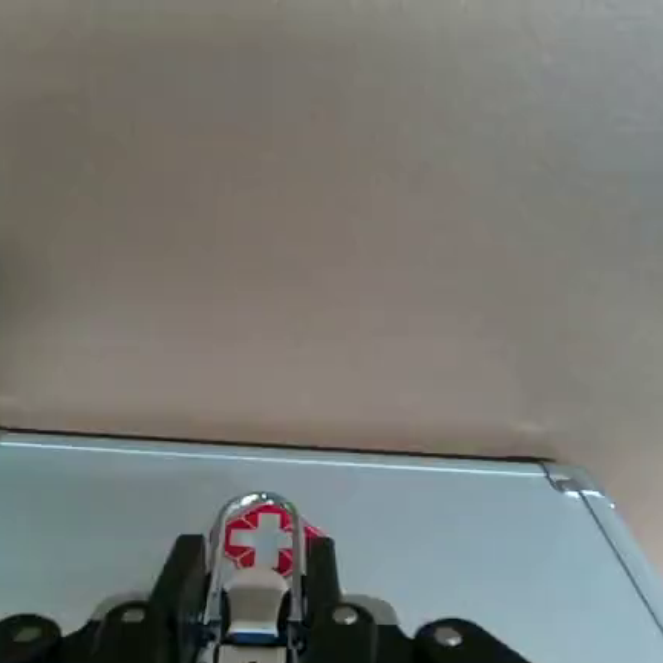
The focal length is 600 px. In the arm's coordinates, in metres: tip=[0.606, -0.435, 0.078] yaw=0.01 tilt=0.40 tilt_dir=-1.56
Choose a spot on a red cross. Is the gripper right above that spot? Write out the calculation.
Red cross: at (258, 541)
Where the gripper would land: (257, 568)
Offset right in the image ~ -0.001 m
Offset up in the image ~ -0.010 m, ignoring height (the point only appears above the landing spot because of the viewpoint)
Image right, in the arm's axes = (cos(yaw), sin(yaw)) = (cos(0.01), sin(0.01)) = (1.000, 0.010)
Image up, in the arm's axes = (-sin(yaw), cos(yaw)) = (-0.010, 1.000)
Move = offset right * image right + offset up * image up = -0.001 * (1.000, 0.010) + (-0.010) * (-0.010, 1.000) = (-0.001, -0.010) m
Target = tip + move = (0.606, -0.435) + (-0.001, -0.010) = (0.605, -0.445) m
Distance to move = sqrt((-0.001)**2 + (-0.010)**2) = 0.010 m
Lined up (within 0.02 m)? 0.010 < 0.02, so yes
